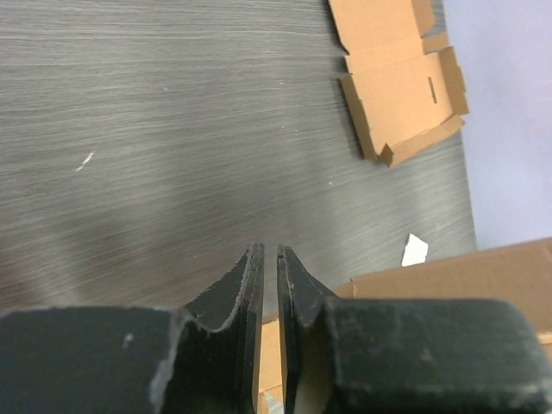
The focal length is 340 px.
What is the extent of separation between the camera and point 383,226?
1.803 feet

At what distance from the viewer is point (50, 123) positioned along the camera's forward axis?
0.305m

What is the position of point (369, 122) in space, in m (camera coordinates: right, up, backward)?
(0.131, 0.123, -0.479)

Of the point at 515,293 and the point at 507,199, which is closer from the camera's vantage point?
the point at 515,293

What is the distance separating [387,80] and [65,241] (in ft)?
1.671

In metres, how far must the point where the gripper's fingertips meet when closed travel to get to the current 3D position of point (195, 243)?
0.247

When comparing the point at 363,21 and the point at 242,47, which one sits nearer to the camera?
the point at 242,47

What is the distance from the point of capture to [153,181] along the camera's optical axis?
1.164 ft

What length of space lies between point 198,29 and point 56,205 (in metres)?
0.242

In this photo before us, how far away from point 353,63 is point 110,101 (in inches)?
13.78

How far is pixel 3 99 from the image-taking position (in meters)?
0.286

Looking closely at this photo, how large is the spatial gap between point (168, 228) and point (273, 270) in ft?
0.477

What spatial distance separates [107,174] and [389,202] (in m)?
0.420

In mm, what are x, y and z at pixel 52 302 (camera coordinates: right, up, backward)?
(-204, -85, -305)

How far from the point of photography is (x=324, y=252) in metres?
0.482

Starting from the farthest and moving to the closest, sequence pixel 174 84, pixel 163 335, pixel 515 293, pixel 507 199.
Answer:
pixel 507 199 > pixel 174 84 > pixel 515 293 > pixel 163 335

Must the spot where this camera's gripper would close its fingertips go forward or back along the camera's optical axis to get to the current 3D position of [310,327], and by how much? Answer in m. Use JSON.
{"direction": "back", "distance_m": 0.107}

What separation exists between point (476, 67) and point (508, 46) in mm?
60

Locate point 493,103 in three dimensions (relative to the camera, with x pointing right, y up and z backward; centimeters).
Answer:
(42.6, 20.6, -65.8)

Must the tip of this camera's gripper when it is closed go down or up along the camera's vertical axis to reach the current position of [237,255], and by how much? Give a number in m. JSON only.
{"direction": "down", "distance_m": 0.038}

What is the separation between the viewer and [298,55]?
0.459 meters

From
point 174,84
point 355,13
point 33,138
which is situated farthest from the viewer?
point 355,13

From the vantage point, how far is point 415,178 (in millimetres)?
596

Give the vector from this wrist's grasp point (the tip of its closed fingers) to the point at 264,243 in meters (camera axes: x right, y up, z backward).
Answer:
(-0.012, -0.026, -0.279)

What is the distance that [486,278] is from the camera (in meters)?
0.130

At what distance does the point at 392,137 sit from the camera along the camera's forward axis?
0.561 metres

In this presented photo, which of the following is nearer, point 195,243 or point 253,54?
point 195,243
